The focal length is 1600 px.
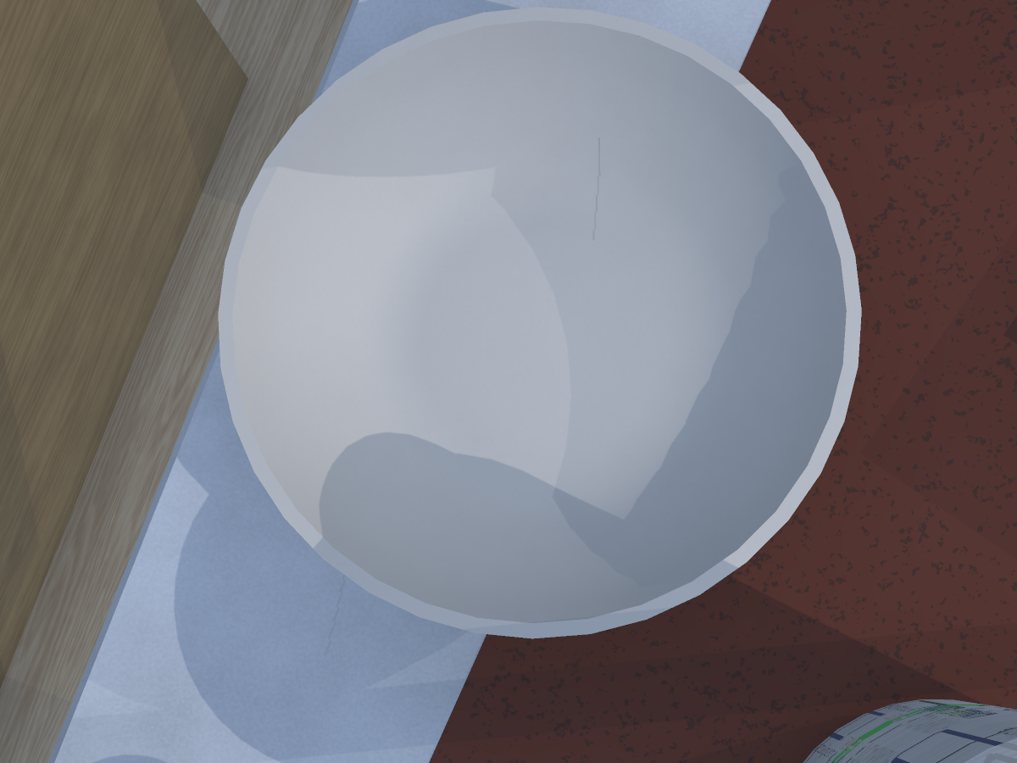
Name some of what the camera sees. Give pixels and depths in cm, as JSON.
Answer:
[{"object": "bowl", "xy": [539, 322], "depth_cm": 35.4}]

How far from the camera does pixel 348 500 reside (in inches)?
13.20

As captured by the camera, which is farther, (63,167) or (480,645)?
(63,167)

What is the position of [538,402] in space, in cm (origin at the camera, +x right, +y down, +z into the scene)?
(0.7, 0.5, 35.1)

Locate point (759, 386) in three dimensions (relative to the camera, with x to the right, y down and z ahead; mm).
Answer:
(53, 1, 339)

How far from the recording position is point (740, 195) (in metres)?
0.343

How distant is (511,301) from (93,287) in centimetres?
78.8

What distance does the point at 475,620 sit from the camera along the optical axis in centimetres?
31.6

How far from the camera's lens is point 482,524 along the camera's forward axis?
343 mm

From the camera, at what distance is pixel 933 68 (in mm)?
362

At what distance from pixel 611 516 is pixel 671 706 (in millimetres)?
43

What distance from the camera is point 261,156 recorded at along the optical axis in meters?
1.229

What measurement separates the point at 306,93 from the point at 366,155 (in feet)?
2.991

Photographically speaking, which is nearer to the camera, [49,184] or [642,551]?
[642,551]

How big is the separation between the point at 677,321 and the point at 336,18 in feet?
3.104

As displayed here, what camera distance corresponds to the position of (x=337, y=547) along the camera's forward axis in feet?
1.054

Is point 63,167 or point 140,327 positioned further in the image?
point 140,327

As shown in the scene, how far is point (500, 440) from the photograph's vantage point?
0.351m
